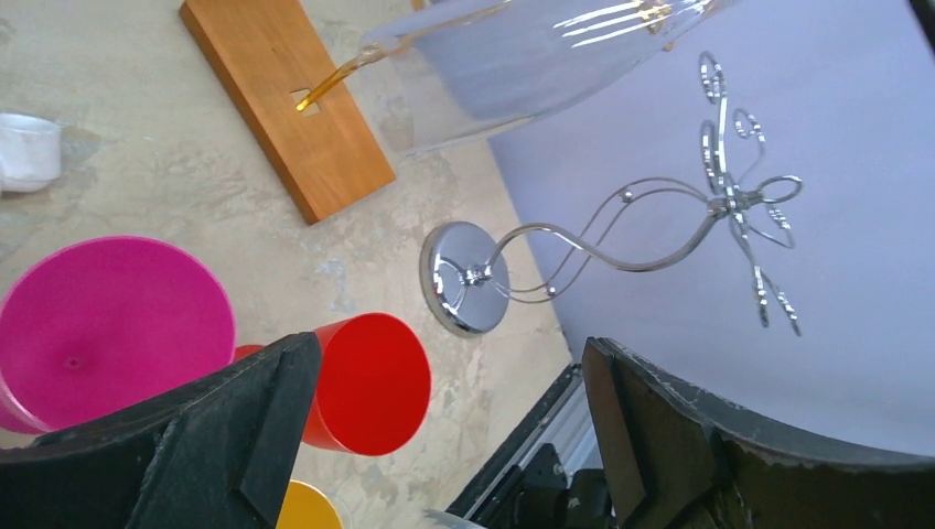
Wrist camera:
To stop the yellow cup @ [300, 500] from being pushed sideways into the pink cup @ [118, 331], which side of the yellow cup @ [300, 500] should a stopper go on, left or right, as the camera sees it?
left

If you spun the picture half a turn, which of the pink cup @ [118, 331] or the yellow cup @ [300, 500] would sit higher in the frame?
the yellow cup

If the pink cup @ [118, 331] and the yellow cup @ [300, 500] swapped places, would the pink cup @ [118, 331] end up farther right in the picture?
yes

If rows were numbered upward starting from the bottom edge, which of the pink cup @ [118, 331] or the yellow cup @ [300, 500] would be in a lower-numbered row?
the yellow cup

